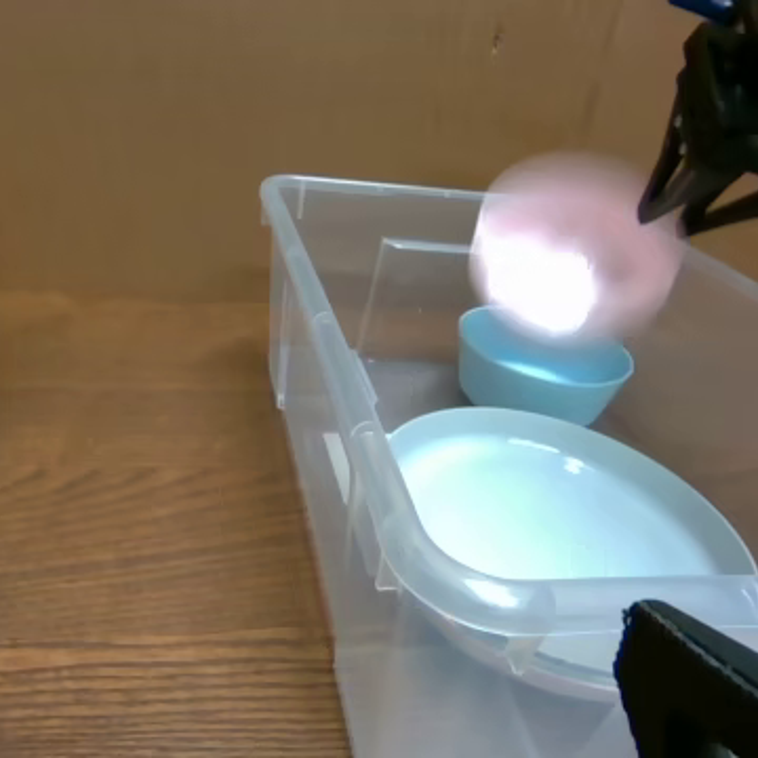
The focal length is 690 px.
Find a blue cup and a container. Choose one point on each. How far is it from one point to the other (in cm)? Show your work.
Blue cup: at (527, 375), depth ≈ 41.7 cm
Container: at (746, 403), depth ≈ 38.8 cm
Difference across the image ≈ 11.7 cm
Depth difference = 41.7 - 38.8 = 2.9 cm
Distance = √(difference across the image² + depth difference²) = √(11.7² + 2.9²) = 12.1 cm
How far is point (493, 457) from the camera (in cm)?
40.8
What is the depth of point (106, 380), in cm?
47.8
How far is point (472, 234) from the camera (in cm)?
50.5
